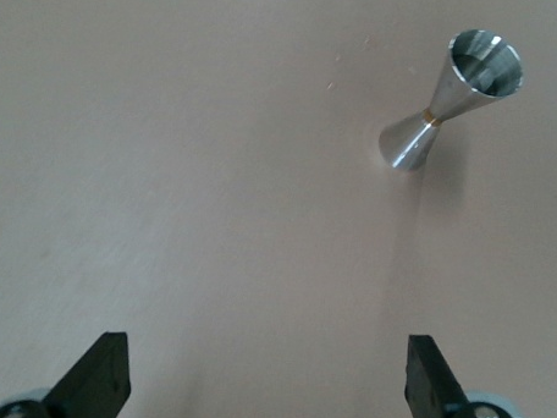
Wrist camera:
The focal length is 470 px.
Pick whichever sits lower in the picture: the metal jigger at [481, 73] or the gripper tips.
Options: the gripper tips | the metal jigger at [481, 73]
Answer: the gripper tips
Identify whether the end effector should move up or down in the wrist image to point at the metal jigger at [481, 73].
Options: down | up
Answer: up
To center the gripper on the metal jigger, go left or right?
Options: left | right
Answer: right
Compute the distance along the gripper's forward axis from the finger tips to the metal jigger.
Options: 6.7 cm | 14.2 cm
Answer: 14.2 cm
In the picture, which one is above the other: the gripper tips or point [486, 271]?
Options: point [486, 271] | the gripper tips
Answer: point [486, 271]
